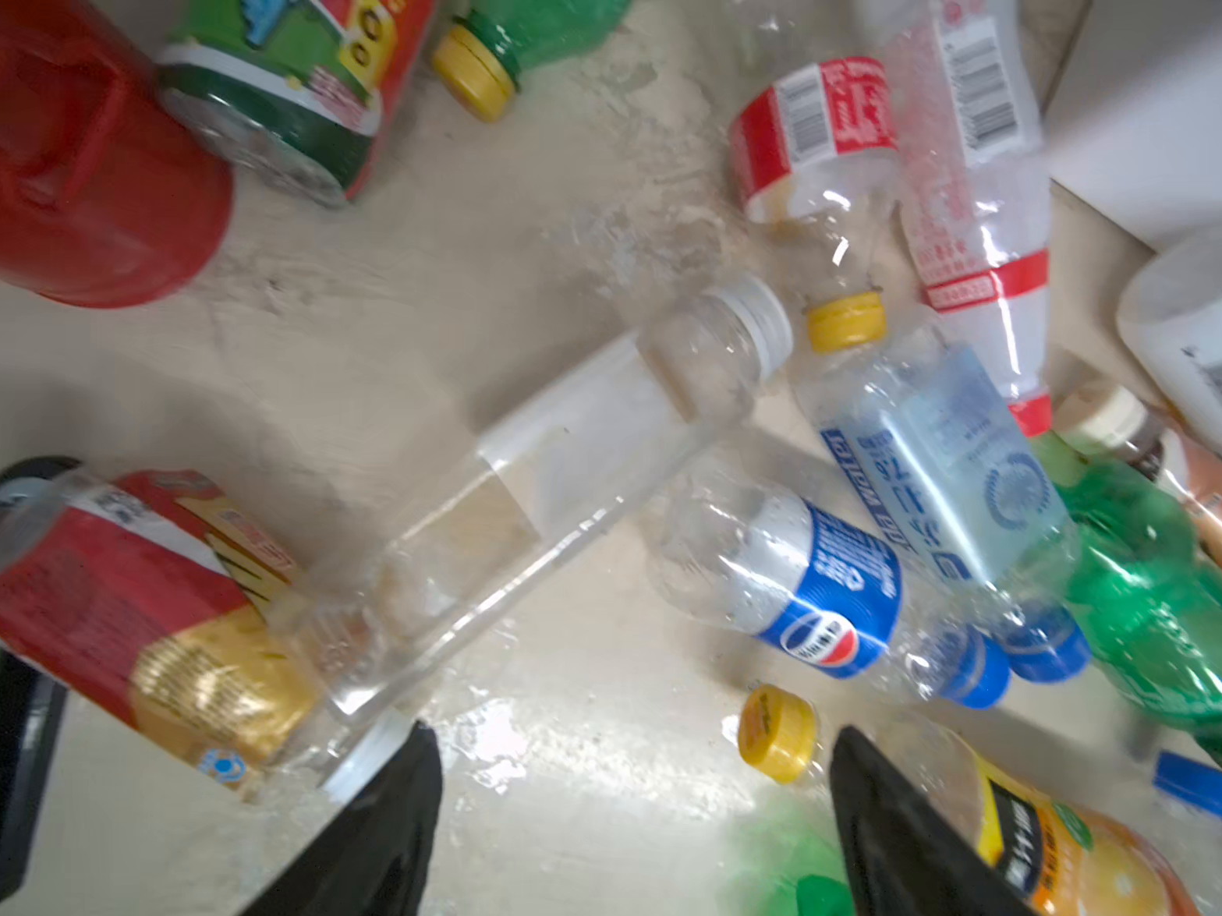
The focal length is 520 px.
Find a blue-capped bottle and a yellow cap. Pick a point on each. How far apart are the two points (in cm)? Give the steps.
Blue-capped bottle: pixel (905, 407), depth ≈ 20.0 cm
Yellow cap: pixel (469, 66), depth ≈ 19.8 cm
Gap across the image ≈ 20.5 cm
Depth gap = 20.0 − 19.8 = 0.2 cm
Straight-line distance = √(gap across the image² + depth gap²) = √(20.5² + 0.2²) = 20.5 cm
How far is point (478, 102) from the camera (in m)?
0.206
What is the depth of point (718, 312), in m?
0.188
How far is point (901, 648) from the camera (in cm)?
19.2
